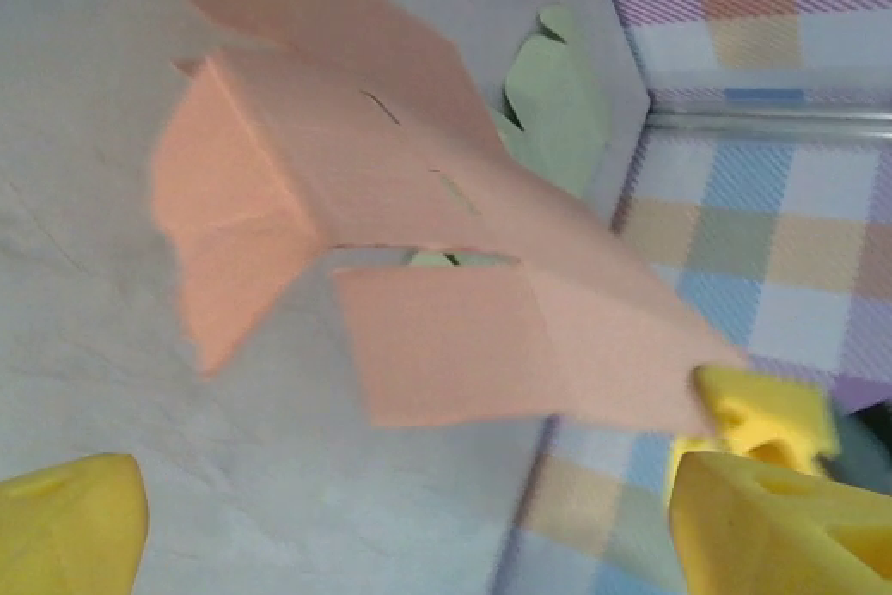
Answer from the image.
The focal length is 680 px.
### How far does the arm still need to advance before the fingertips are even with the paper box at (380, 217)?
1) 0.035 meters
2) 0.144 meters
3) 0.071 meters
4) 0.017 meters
3

